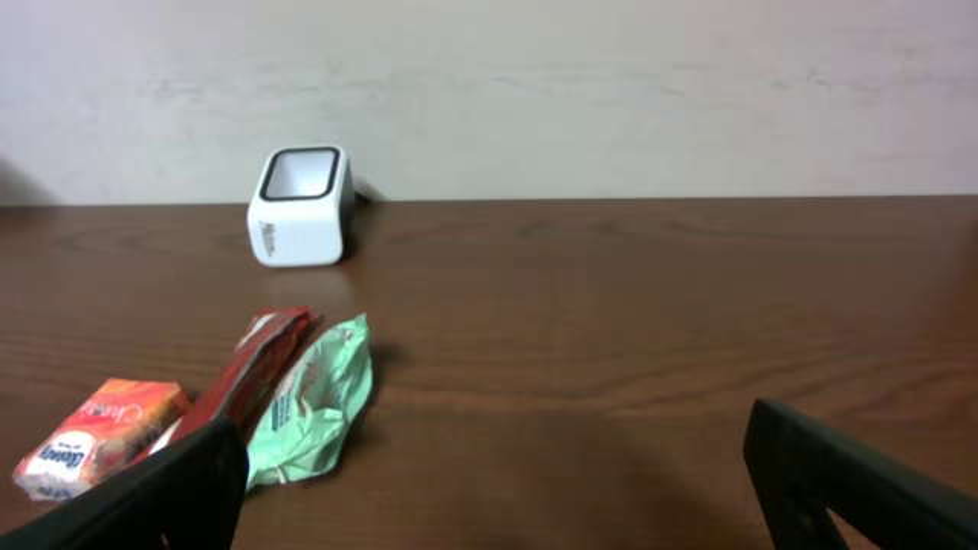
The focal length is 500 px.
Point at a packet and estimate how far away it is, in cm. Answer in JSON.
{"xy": [321, 394], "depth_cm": 28.7}
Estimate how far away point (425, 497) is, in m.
0.269
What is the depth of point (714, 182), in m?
0.577
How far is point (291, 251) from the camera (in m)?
0.481
